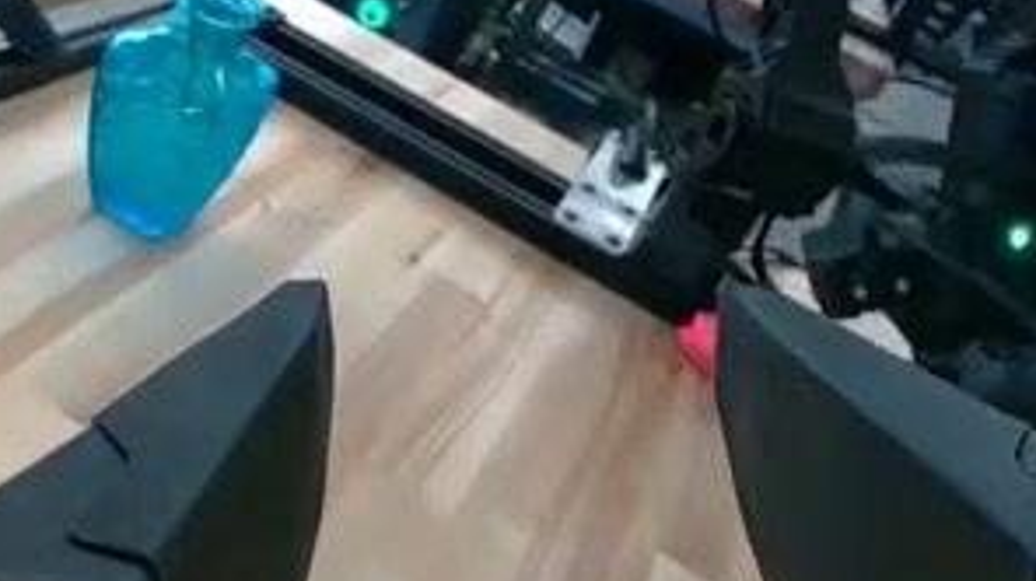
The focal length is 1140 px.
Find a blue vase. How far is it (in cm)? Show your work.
Pixel: (183, 82)
Endpoints: (104, 58), (251, 146)
Span in pixels = sqrt((251 - 104)^2 + (146 - 58)^2) = 171 px
Physical span ≈ 8.2 cm
Depth = focal length * physical span / span in pixels = 1140 * 8.2 / 171 = 54.7 cm
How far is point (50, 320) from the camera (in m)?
0.486
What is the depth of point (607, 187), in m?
0.769
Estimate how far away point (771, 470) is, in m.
0.092
